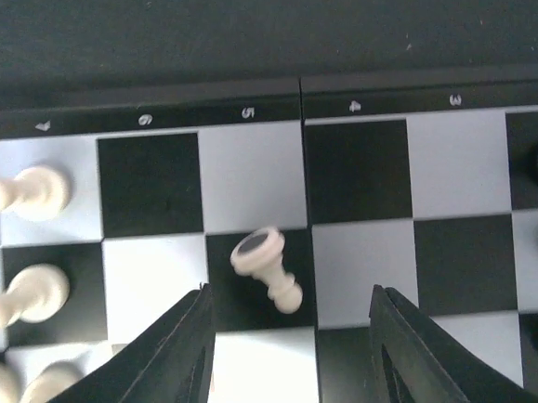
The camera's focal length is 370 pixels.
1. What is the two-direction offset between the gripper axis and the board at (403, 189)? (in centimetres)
right by 3.5 cm / up by 2.0 cm
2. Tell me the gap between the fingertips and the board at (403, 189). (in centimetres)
about 5.0 cm
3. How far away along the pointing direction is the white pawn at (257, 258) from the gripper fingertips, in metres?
about 0.009 m
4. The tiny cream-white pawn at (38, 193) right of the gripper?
no
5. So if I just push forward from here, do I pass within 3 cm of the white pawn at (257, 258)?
yes
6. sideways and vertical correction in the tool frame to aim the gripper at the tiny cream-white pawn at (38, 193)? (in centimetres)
left by 7.1 cm / up by 2.4 cm
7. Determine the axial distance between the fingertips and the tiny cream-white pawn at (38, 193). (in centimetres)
about 1.7 cm
